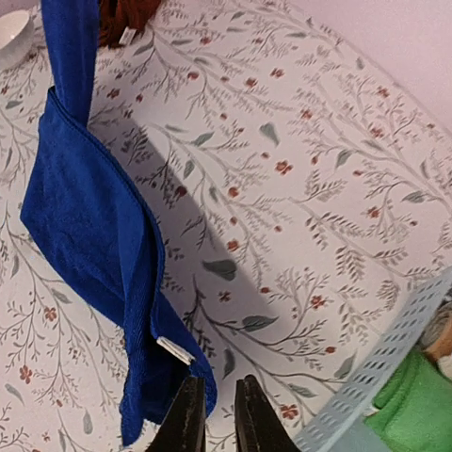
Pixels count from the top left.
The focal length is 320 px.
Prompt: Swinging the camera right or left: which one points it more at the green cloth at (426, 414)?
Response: right

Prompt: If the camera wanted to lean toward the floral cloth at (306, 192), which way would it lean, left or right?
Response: right

